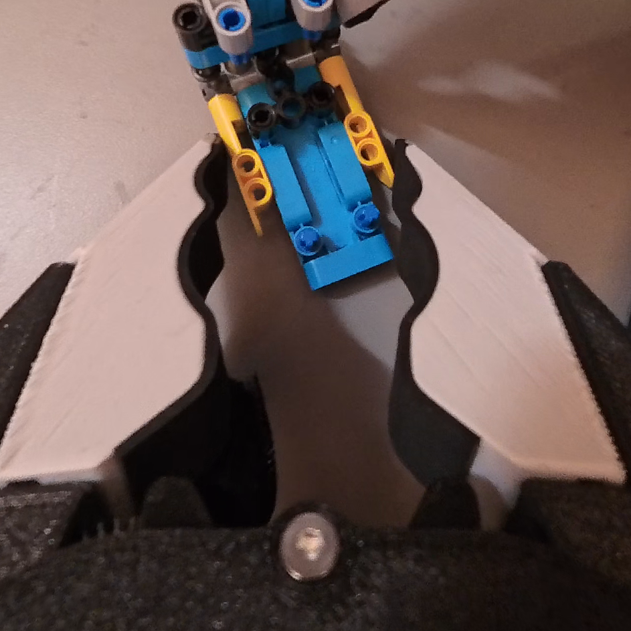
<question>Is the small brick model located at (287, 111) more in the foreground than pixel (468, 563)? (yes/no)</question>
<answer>no</answer>
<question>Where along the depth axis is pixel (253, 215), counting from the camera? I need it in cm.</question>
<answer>13.3 cm</answer>
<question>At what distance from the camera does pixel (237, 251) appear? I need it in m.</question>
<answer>0.147 m</answer>
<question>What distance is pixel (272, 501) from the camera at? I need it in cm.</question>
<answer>14.7 cm</answer>
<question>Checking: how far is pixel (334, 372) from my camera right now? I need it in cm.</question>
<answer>14.8 cm</answer>
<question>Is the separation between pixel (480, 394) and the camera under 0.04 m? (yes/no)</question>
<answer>no</answer>
